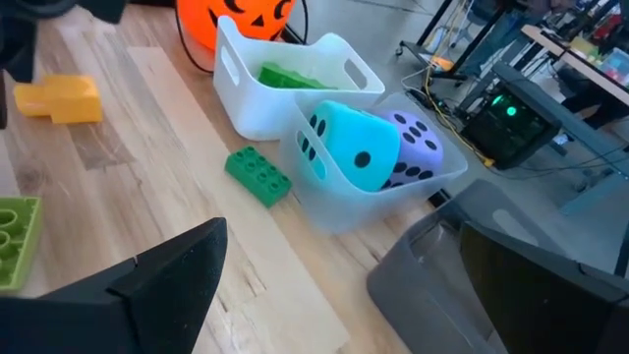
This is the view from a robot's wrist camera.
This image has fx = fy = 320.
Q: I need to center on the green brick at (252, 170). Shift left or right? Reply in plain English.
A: To bring the tool in line with the green brick at (252, 170), nudge it left.
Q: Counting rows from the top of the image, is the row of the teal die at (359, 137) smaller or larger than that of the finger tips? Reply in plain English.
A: The row number is smaller for the teal die at (359, 137).
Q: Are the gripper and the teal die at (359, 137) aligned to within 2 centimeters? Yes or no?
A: no
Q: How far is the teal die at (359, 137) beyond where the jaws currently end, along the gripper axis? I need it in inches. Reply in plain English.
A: The approach-axis offset between the TCP and the teal die at (359, 137) is 7.8 inches.
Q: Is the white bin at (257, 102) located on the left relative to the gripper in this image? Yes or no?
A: yes
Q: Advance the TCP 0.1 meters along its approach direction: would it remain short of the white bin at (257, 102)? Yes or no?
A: yes
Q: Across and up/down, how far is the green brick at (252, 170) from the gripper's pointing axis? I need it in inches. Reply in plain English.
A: To center the green brick at (252, 170) on the tool axis, the gripper moves 2.9 inches to the left and 1.9 inches down.
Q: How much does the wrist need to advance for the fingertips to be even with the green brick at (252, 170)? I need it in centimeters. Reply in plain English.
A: Measured along the approach axis, the fingertips are short of the green brick at (252, 170) by 20.5 centimeters.
